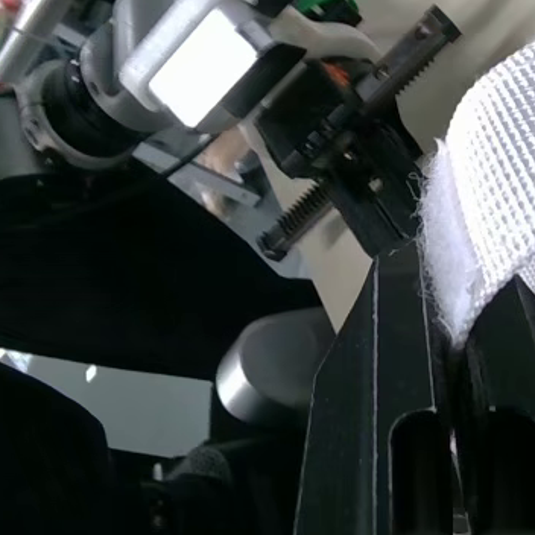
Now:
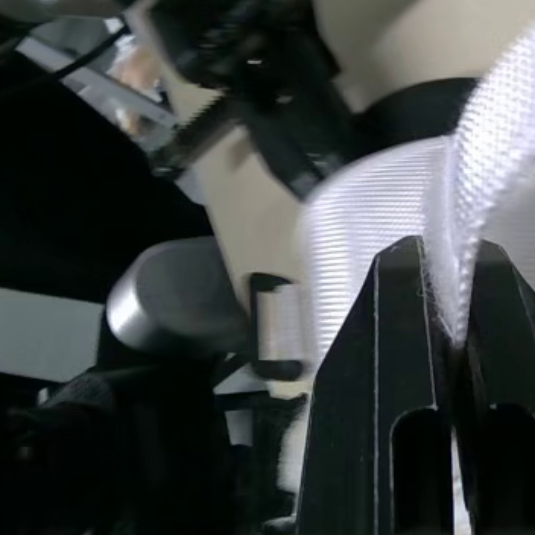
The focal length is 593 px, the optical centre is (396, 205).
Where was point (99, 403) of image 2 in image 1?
[217, 474]
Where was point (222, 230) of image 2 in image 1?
[324, 300]
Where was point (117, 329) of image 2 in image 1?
[227, 402]
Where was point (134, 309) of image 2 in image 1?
[241, 382]
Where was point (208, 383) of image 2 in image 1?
hidden
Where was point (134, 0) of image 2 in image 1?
[247, 114]
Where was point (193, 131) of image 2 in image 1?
[296, 217]
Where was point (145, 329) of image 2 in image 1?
[252, 400]
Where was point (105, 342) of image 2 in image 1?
[217, 415]
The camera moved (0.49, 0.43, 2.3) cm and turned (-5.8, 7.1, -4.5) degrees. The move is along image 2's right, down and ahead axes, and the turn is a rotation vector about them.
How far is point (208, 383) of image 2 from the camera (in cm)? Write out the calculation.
In image 1: hidden, so can't triangulate
Depth ≈ 42.1 cm
